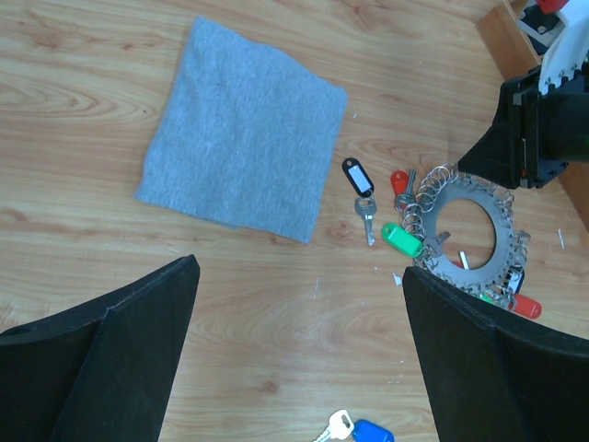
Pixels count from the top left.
**Question:** To wedge a folded napkin into the gap between the grey cloth square and the small key at (364, 206), which side of the small key at (364, 206) should it go against, from the camera's view: left or right?
**Answer:** left

**Question:** From the camera's perspective, if the gripper moves sideways to knock the grey cloth square aside, is the gripper side farthest from the grey cloth square its left or right?
**Answer:** right

